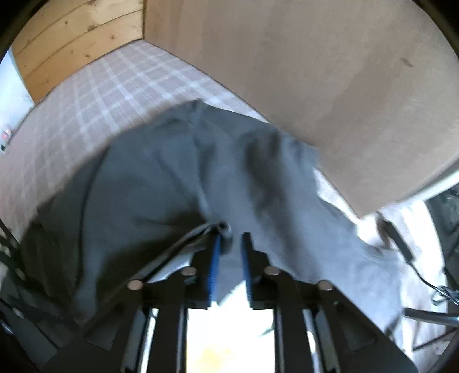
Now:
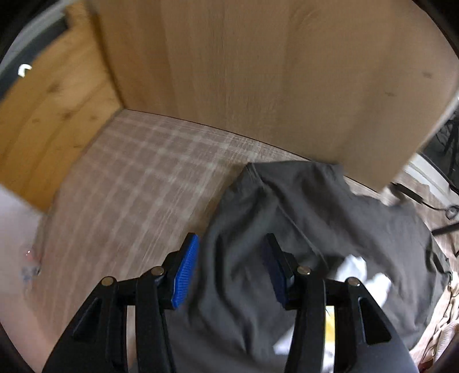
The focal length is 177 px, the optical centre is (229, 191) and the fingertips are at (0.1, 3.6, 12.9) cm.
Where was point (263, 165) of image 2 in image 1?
[215, 109]
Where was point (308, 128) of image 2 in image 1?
[287, 87]
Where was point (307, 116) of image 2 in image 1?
[288, 67]
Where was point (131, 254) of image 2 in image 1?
[60, 148]
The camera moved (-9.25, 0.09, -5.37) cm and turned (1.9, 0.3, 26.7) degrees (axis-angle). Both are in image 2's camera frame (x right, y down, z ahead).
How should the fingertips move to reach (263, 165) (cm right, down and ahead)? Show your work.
In image 1: (215, 109)
Lens distortion: small
Without the rotation = (215, 109) rotated by (-1.9, -0.3, -26.7) degrees = (181, 131)
Shift in x = 181 - 263 = -82 px
Pixels from centre = 181 - 229 = -48 px
Depth = (focal length × move right - pixels from centre × move ahead) / shift = (177 × (-9.25) - (-48) × (-5.37)) / (-82) = (-1637.25 - 257.76) / (-82) = -1895.01 / (-82) = 23.1 cm
Right of the camera ≈ 4.6 cm
Down from the camera ≈ -3.5 cm
From the fingertips = (right, down, depth) - fingertips = (4.6, -3.5, 23.1) - (0.1, 3.6, 12.9) = (4.5, -7.1, 10.2) cm
Is that point where the fingertips would close? no
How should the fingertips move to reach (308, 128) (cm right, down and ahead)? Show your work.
In image 1: (287, 87)
Lens distortion: too large to triangulate
Depth ≈ 19.3 cm
Right of the camera ≈ 9.8 cm
Down from the camera ≈ -7.7 cm
From the fingertips = (right, down, depth) - fingertips = (9.8, -7.7, 19.3) - (0.1, 3.6, 12.9) = (9.7, -11.3, 6.4) cm
Is that point where the fingertips would close? no
